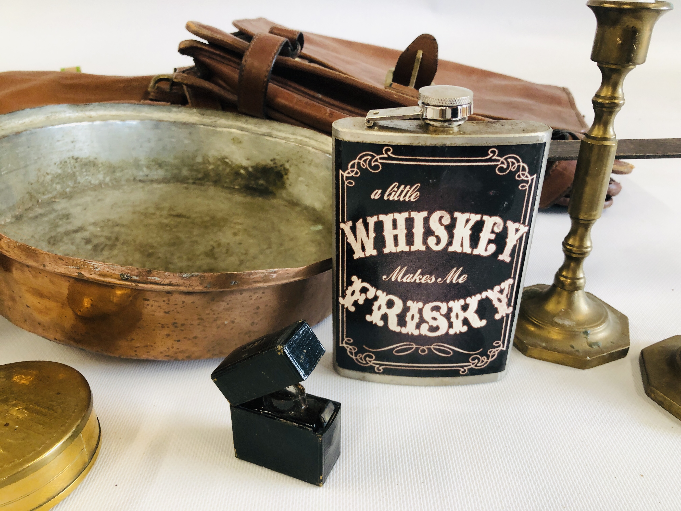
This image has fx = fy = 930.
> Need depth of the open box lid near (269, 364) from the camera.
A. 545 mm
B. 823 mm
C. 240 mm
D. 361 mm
D
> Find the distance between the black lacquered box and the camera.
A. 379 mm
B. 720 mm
A
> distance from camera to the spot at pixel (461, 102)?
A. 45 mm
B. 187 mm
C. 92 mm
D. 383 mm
D
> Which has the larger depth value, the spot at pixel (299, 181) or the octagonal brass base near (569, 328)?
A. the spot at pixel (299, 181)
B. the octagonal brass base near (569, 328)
A
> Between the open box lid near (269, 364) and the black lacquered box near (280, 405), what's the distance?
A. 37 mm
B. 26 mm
B
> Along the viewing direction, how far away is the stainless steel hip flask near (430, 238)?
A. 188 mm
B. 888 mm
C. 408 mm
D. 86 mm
C
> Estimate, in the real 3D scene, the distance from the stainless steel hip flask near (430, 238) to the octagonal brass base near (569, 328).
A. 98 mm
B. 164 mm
A
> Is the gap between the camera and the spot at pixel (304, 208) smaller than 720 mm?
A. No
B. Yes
B
